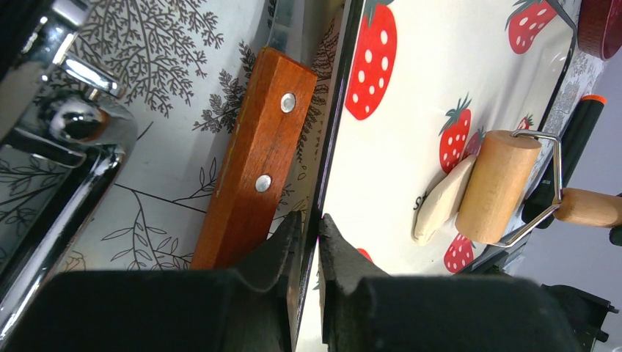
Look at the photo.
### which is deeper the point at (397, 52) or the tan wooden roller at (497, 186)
tan wooden roller at (497, 186)

